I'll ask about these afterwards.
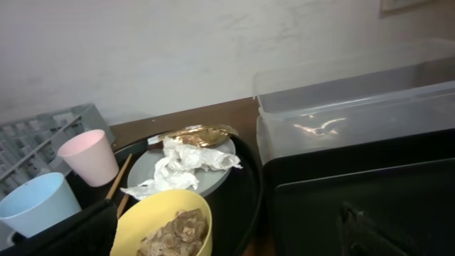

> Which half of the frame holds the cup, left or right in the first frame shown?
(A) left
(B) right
(A) left
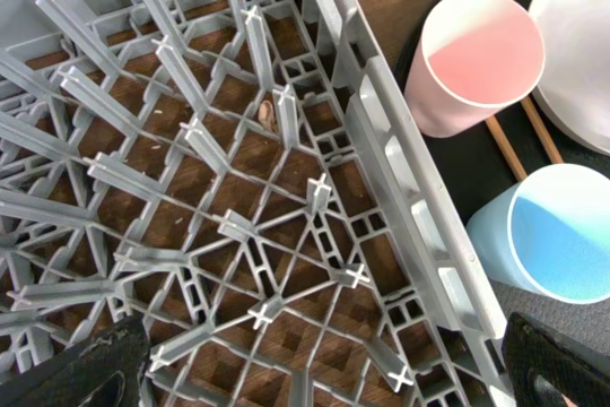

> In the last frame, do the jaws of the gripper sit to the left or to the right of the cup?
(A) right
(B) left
(B) left
